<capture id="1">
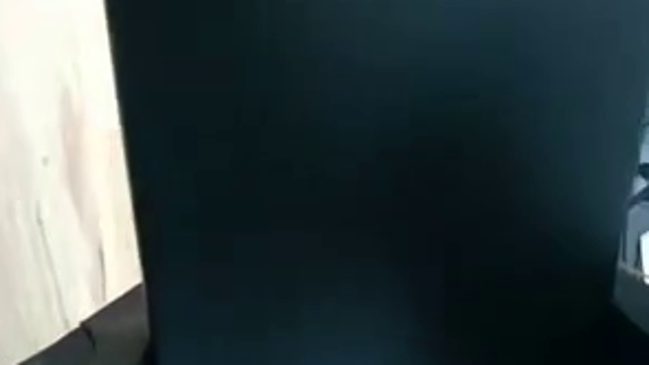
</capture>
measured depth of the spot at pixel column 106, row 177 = 238 mm
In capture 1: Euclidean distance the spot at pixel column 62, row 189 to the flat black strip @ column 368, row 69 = 191 mm
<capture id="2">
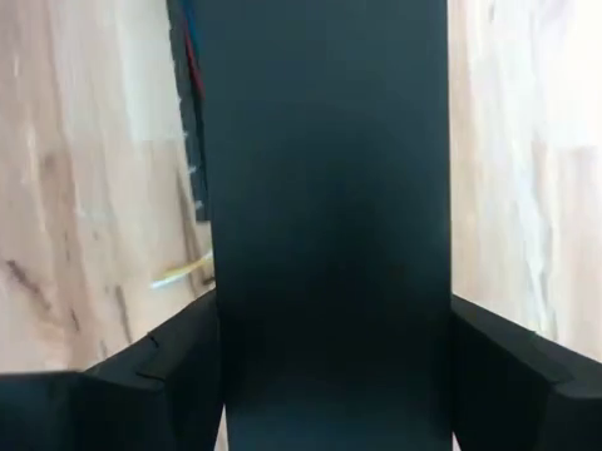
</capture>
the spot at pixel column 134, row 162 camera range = 194 mm
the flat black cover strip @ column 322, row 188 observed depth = 78 mm
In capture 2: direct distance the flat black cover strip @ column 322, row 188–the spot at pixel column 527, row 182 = 193 mm
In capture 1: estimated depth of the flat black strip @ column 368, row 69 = 57 mm
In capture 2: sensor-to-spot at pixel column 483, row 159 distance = 222 mm
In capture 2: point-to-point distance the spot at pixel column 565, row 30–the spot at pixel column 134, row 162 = 241 mm
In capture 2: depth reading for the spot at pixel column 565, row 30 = 226 mm
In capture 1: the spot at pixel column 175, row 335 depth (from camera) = 65 mm
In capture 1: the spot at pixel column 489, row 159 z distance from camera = 63 mm
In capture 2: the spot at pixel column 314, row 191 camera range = 78 mm
